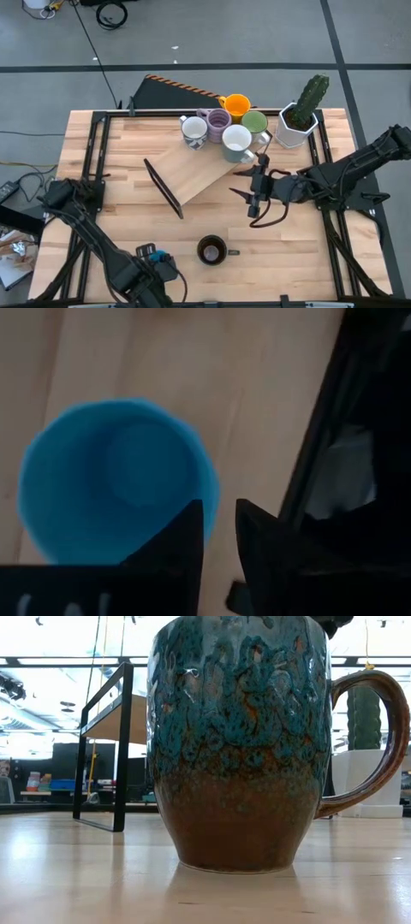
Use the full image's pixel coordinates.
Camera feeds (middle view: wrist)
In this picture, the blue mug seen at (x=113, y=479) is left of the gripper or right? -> left
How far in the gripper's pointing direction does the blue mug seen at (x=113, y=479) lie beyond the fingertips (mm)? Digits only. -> 96
